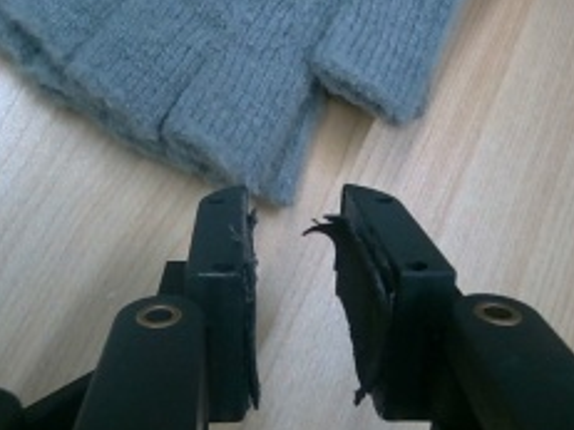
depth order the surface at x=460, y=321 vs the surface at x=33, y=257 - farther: the surface at x=33, y=257
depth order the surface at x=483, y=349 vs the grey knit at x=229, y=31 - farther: the grey knit at x=229, y=31
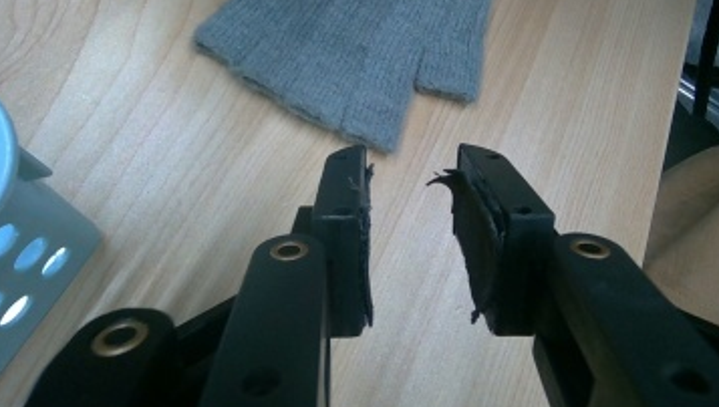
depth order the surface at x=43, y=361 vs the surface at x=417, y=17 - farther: the surface at x=417, y=17
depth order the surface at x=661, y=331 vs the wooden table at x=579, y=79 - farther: the wooden table at x=579, y=79
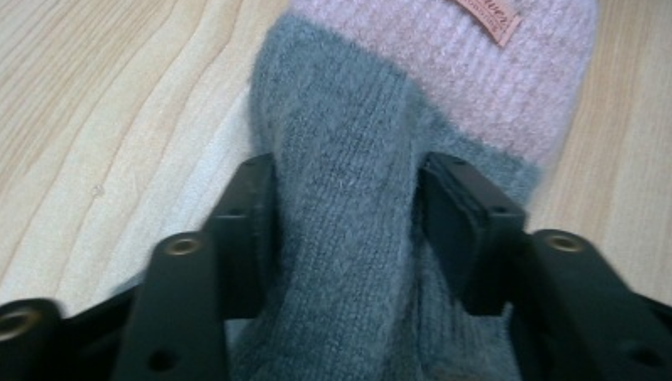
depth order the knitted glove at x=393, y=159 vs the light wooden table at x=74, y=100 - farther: the light wooden table
